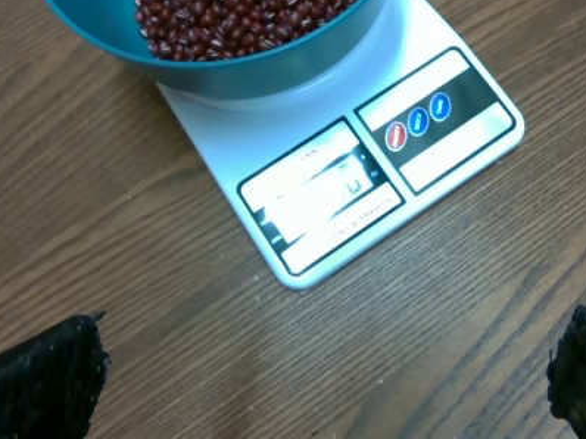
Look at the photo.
Operator: Can you measure the scale at (337, 153) to the rectangular display at (321, 195), in meters?
Robot: 0.023 meters.
Operator: Tell me if the rectangular display at (321, 195) would slide into a 0.05 meters opening without touching the sides. Answer yes or no.
Robot: No.
Operator: Camera distance of the rectangular display at (321, 195), in meters?
Robot: 0.244 meters.
Operator: How far into the scene is the scale at (337, 153), counting from the camera, in meters?
Robot: 0.249 meters.
